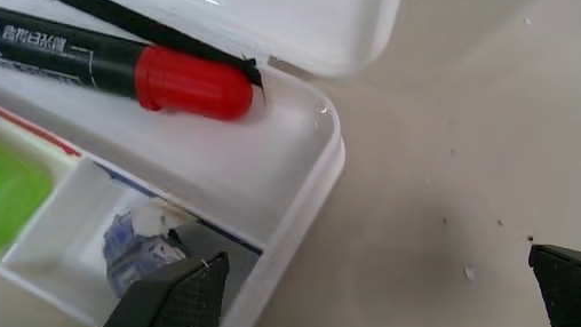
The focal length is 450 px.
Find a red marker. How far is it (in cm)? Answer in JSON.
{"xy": [160, 77], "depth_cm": 13.2}
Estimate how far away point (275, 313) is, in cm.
13.1
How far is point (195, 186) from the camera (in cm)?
14.2
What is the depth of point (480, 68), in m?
0.153
